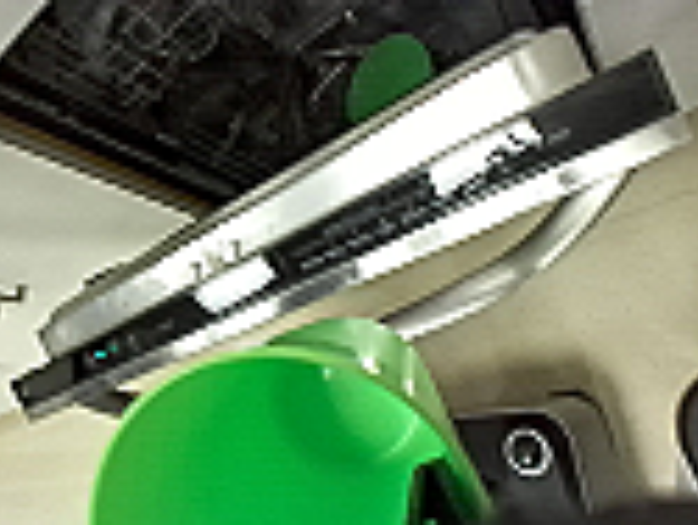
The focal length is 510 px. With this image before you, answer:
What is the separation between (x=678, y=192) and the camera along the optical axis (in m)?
0.828

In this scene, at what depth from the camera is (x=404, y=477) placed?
0.570 ft

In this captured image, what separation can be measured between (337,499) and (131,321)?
1.311ft

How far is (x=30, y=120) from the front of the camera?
690mm

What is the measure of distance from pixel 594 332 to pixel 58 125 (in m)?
0.892

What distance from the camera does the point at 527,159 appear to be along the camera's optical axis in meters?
0.314

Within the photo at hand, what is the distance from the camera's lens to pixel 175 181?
0.854m

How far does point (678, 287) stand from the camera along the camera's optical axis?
798 millimetres

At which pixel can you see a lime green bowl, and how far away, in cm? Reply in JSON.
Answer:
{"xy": [270, 444], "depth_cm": 17.0}

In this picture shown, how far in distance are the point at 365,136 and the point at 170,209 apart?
57.3 centimetres

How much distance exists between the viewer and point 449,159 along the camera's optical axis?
334 millimetres

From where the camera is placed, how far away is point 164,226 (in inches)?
34.79

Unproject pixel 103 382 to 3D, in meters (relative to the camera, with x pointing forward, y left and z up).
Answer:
(0.590, 0.280, -0.137)

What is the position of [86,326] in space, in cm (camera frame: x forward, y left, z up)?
(58.4, 29.5, -7.3)

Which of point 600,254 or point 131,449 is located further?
point 600,254

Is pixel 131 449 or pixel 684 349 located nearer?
pixel 131 449

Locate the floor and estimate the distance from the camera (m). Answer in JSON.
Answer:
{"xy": [689, 265], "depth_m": 0.794}

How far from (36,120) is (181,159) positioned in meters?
0.216
